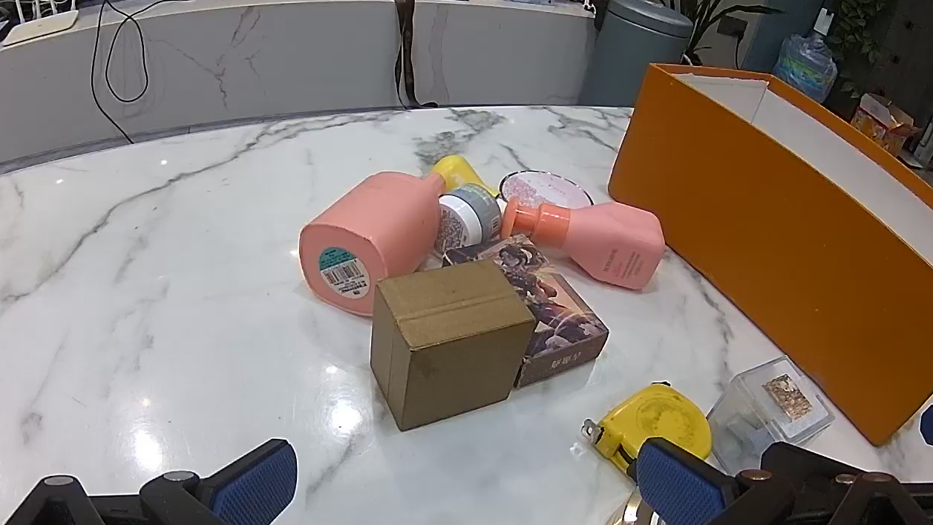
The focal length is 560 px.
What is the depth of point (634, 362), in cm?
30.3
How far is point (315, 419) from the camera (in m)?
0.244
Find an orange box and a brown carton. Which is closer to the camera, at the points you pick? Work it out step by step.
Orange box: at (762, 186), depth ≈ 31.2 cm
Brown carton: at (453, 330), depth ≈ 21.9 cm
Compare the depths: 21.9 < 31.2
Closer to the camera: brown carton
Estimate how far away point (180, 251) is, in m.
0.309
